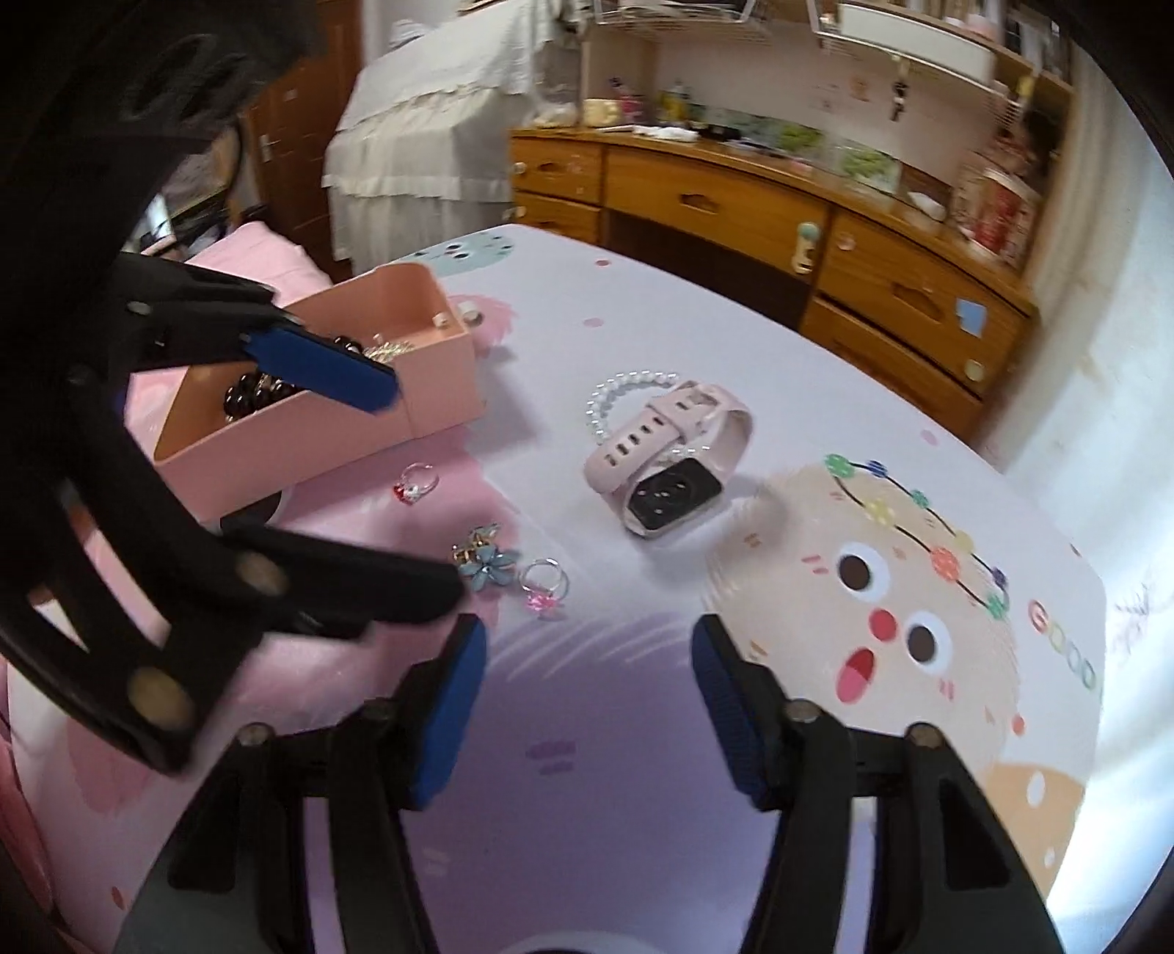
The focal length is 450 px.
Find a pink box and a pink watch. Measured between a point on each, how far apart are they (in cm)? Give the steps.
Pink box: pixel (218, 465), depth ≈ 15.6 cm
Pink watch: pixel (650, 505), depth ≈ 17.6 cm
Gap in the image plane ≈ 19.8 cm
Depth gap = 17.6 - 15.6 = 2.0 cm
Distance = √(gap in the image plane² + depth gap²) = √(19.8² + 2.0²) = 19.9 cm
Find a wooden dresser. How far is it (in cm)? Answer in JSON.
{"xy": [899, 296], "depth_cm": 49.5}
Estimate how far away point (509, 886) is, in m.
0.10
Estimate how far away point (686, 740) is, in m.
0.13
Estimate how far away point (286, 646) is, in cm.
13.9
